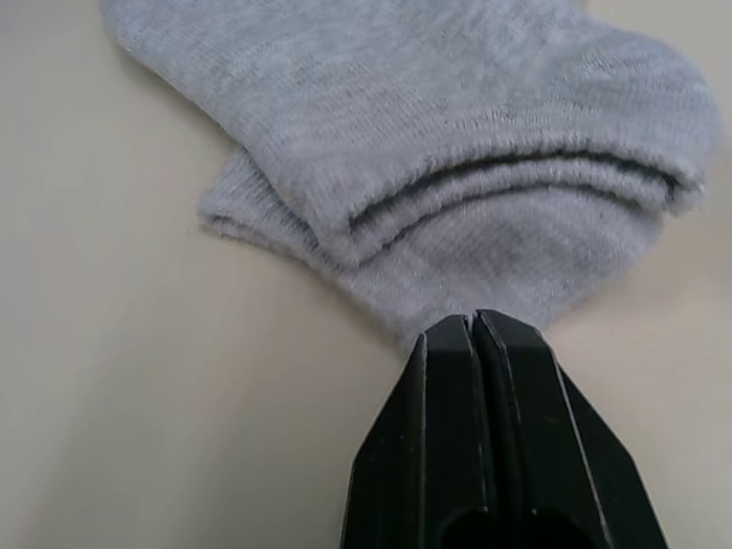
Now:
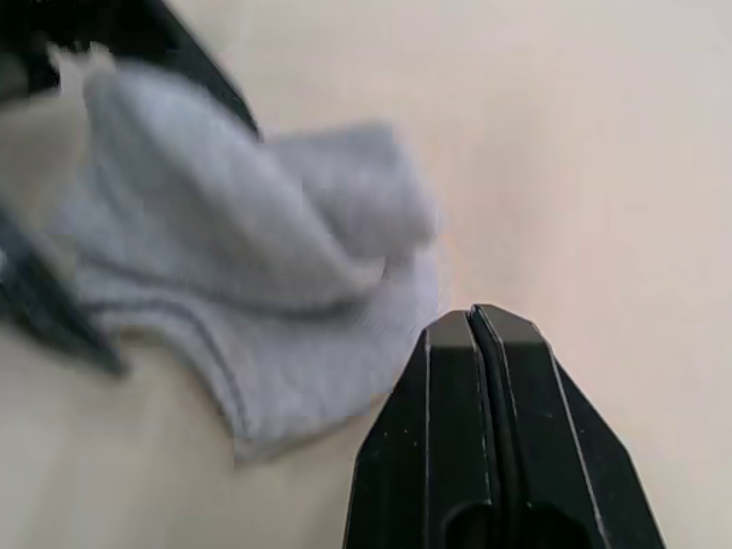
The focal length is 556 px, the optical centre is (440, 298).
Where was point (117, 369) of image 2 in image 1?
moved
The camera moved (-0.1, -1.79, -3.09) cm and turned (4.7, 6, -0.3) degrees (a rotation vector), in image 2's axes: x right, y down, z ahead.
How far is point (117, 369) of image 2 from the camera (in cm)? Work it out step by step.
In image 1: it moved, so can't triangulate
Estimated depth ≈ 14.4 cm
